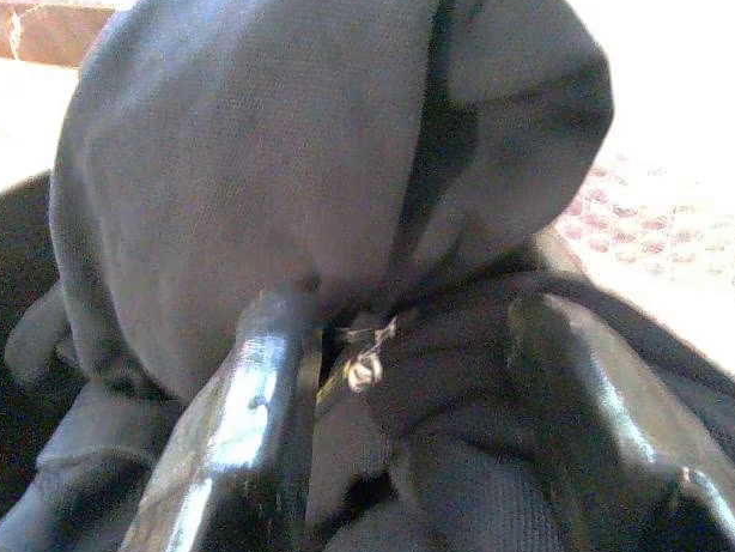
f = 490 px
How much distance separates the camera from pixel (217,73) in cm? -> 8.8 centimeters.
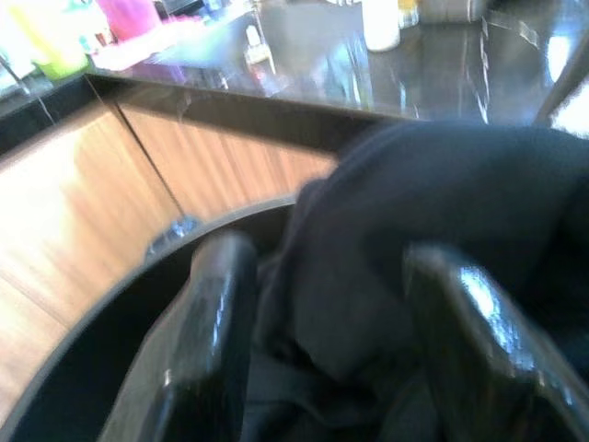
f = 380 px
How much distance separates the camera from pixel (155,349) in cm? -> 6.2 centimeters.
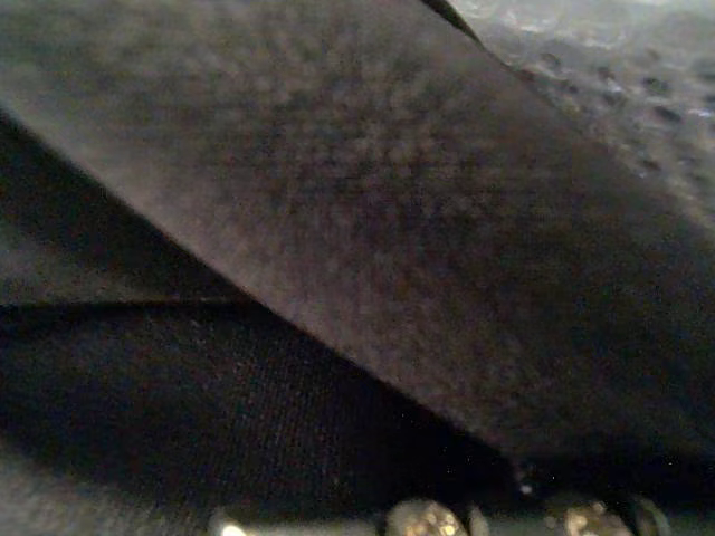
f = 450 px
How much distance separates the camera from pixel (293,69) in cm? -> 7.1 centimeters.
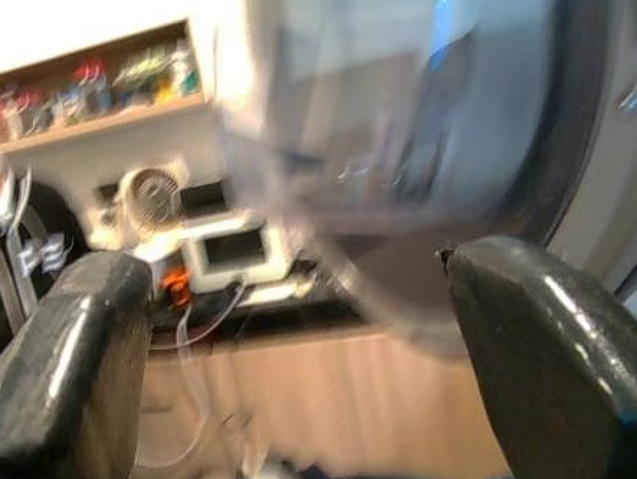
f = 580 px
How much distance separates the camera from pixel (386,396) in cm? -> 112.0 centimeters.
